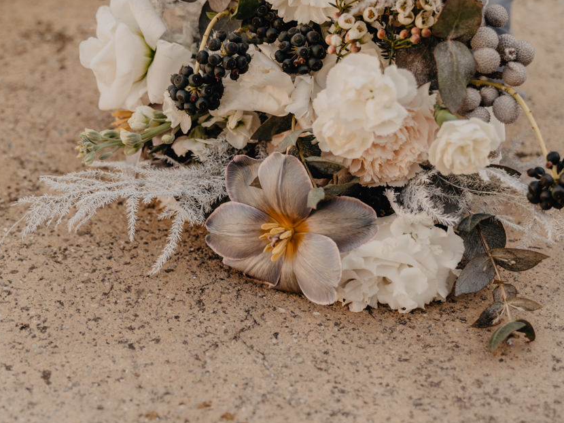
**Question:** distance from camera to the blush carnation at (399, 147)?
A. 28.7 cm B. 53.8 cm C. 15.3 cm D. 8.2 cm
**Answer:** B

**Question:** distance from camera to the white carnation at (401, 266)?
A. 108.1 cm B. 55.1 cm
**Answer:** B

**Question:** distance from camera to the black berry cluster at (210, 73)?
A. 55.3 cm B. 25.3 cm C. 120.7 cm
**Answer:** A

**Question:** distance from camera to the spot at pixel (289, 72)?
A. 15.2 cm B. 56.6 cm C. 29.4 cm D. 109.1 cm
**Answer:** B

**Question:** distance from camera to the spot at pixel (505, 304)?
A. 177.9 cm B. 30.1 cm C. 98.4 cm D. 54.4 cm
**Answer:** D

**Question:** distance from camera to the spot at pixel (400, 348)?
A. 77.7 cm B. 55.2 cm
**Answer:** B

